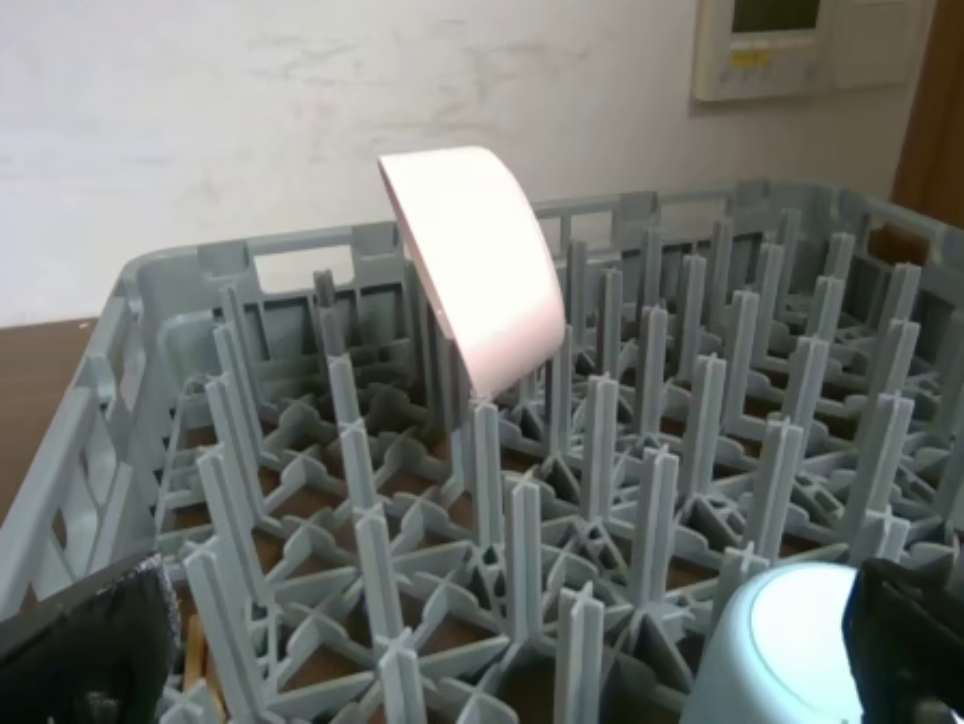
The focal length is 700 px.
The estimate for the length of the white-pink bowl at x=475, y=263 is 10.2 centimeters.
The real-world distance between the white-pink bowl at x=475, y=263 and the small blue cup at x=786, y=639 is approximately 16.3 centimeters.
In reality, the white-pink bowl at x=475, y=263 is 5.5 centimeters wide.
